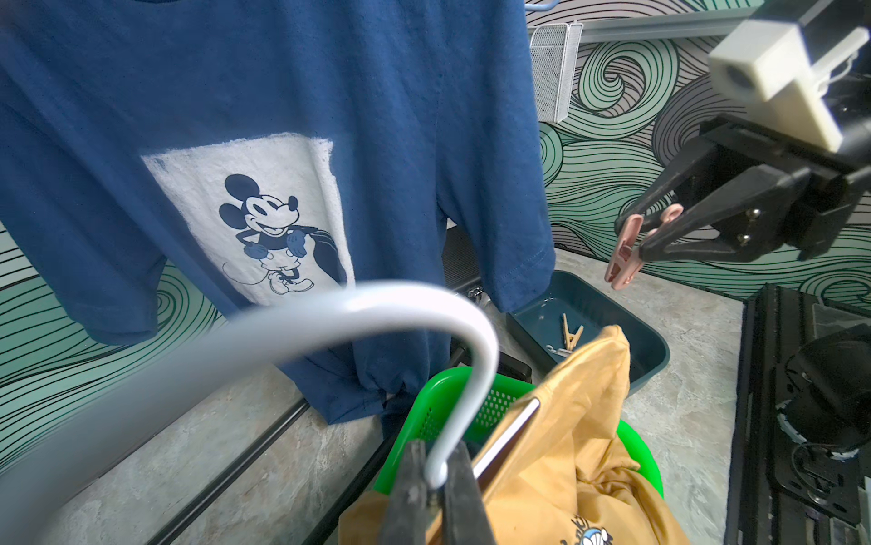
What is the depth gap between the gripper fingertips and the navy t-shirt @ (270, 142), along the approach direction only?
Approximately 0.208 m.
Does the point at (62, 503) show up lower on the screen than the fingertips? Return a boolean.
True.
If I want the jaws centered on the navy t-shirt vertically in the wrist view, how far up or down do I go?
0.068 m up.
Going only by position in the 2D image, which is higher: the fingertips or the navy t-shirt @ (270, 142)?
The navy t-shirt @ (270, 142).
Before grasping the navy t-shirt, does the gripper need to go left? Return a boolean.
True
